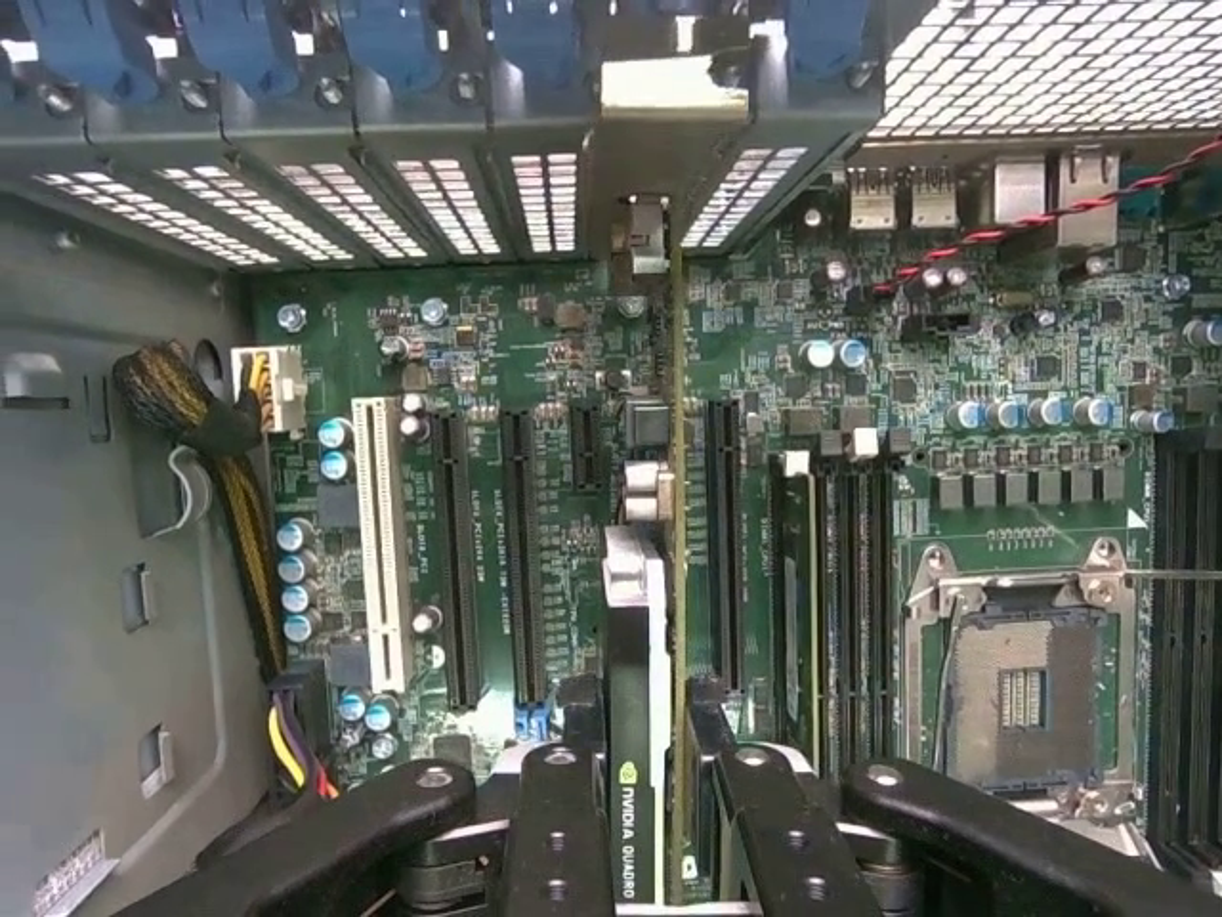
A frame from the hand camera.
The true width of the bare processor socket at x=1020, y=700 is 7.7 cm.
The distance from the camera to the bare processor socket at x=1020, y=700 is 24.1 cm.
